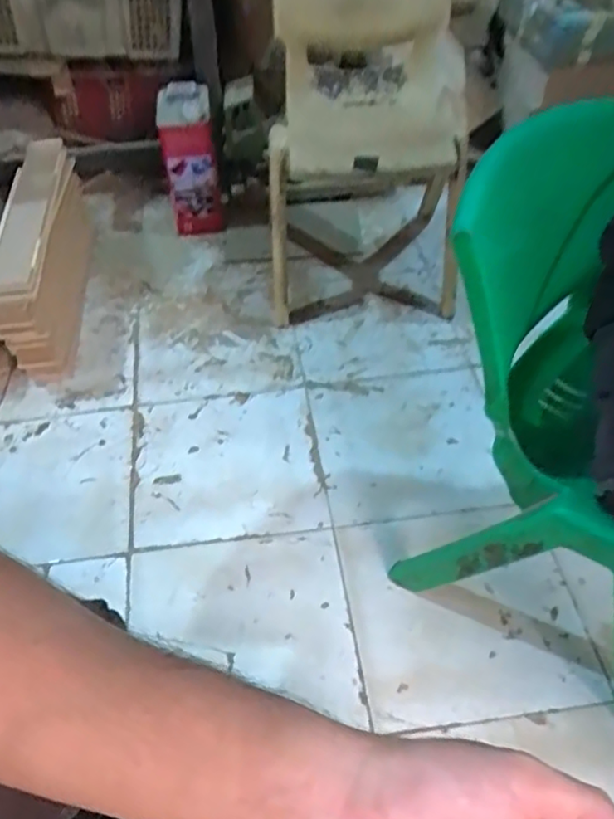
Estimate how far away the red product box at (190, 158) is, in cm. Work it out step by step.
Endpoints: (179, 81), (198, 235)
Actual span ≈ 33.5 cm
Apparent span = √((198 − 179)² + (235 − 81)²) = 155 px
Focal length ≈ 640 px
Depth = focal length × actual span / apparent span = 640 × 33.5 / 155 = 138.3 cm
